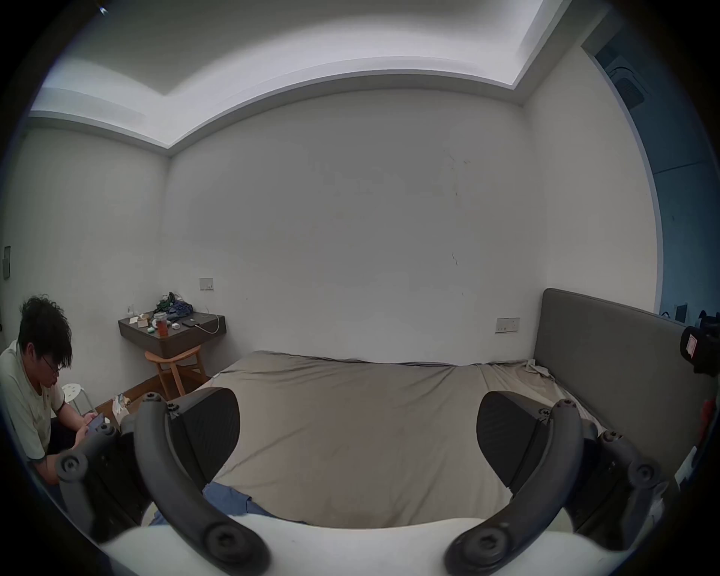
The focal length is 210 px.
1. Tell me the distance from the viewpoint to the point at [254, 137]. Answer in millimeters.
1210 millimeters.
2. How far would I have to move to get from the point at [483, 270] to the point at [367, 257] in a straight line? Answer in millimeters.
692 millimeters.
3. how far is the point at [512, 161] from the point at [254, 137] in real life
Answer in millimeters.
1819 millimeters.
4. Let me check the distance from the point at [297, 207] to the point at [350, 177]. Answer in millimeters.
373 millimeters.
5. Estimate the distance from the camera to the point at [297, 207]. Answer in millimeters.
1231 millimeters.
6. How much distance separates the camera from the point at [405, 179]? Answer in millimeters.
1120 millimeters.
